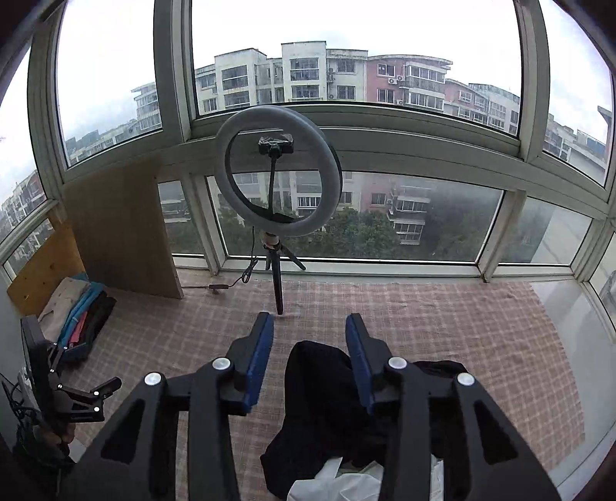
**Need the camera-distance difference: the spot at pixel (129, 246) minus the spot at pixel (174, 79). (Unit: centimetres) Digits only.**
22.2

**Need the camera-distance difference: the spot at pixel (206, 118) minus the spot at pixel (245, 347). (Unit: centimetres) Digits only.**
36.4

**Need the camera-distance difference: the spot at pixel (123, 291) minus the spot at pixel (464, 125). (Unit: centimetres) Digits only.**
30.6

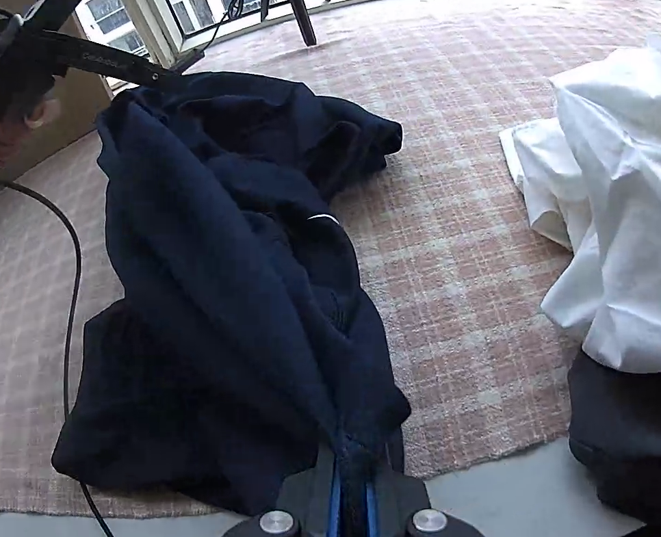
**Need the camera-distance difference: the spot at pixel (636, 42) minus the spot at pixel (447, 353). (Unit: centimetres) Digits only.**
20.9

**Need the camera-distance difference: the spot at pixel (89, 169) minus the spot at pixel (101, 64). (Unit: centimetres) Digits only.**
27.6

**Need the camera-distance difference: the spot at pixel (555, 50) minus the spot at pixel (469, 136). (Unit: centimetres) Digits only.**
8.0

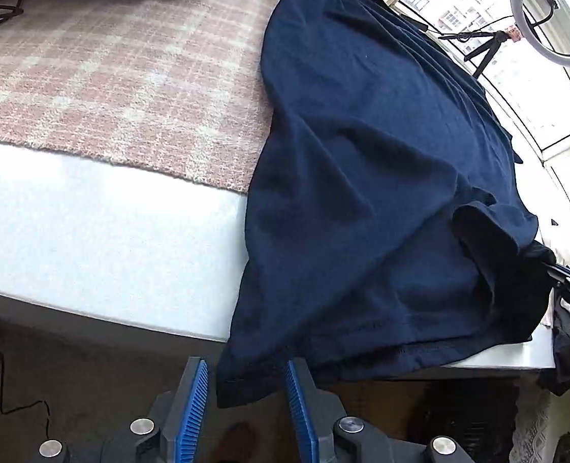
**Need the camera-distance difference: the spot at pixel (290, 112) minus the bench at (23, 223). (Unit: centimetres) Digits only.**
9.6

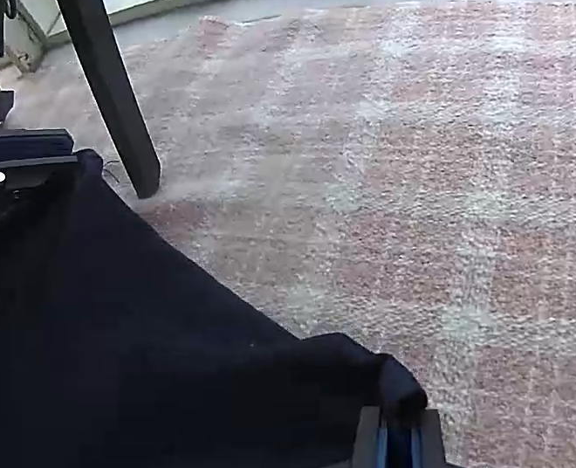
**Need the camera-distance difference: the spot at pixel (128, 21) minus the dark navy garment at (6, 400). (Unit: centimetres) Digits only.**
17.0

